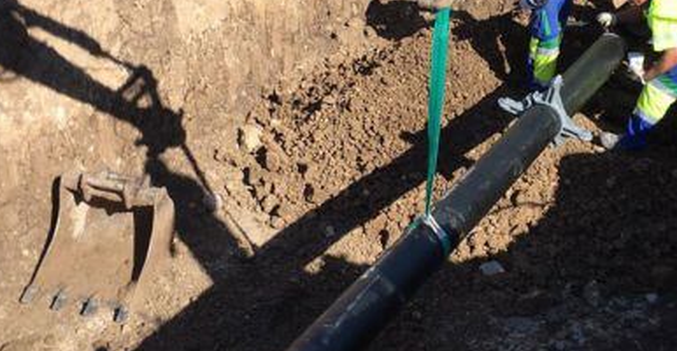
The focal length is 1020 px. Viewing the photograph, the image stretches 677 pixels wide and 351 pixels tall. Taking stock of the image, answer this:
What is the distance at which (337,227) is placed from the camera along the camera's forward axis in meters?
6.28

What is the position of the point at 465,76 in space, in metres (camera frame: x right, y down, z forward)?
(0.91, -0.71, 7.29)

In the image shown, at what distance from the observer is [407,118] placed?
269 inches

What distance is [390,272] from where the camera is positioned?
4208 millimetres

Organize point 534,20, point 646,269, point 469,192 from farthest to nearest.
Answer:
1. point 534,20
2. point 646,269
3. point 469,192

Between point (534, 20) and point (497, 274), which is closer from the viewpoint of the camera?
point (497, 274)

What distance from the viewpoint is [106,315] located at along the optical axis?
19.0ft

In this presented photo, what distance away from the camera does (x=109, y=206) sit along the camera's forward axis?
5.92 m

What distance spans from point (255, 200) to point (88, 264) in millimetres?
1151

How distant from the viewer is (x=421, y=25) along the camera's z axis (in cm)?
760

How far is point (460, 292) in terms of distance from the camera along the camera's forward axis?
576 centimetres

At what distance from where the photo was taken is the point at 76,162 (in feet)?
20.0

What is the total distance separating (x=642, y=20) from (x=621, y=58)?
1.68ft

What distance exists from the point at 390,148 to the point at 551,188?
3.55ft

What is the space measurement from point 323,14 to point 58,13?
2286mm

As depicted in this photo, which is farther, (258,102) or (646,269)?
(258,102)

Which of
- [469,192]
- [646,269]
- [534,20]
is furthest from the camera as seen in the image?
[534,20]

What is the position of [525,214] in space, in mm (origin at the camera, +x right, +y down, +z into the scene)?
(1139, 241, 6168)

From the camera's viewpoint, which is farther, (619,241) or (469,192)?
(619,241)

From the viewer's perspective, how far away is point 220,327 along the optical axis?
18.7 feet

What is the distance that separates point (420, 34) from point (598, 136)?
1.55 meters

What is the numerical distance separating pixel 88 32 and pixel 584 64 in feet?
9.61

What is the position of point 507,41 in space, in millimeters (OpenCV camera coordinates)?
(1266, -1004, 7559)
